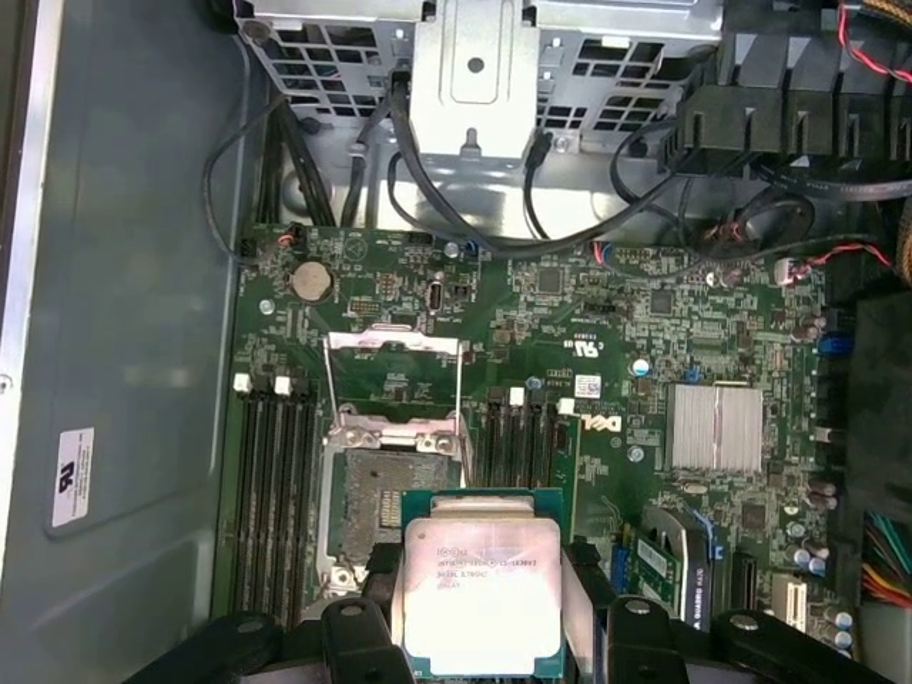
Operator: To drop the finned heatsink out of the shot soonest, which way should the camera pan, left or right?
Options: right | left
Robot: left
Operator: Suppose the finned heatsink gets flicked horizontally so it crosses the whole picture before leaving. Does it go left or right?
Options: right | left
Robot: left
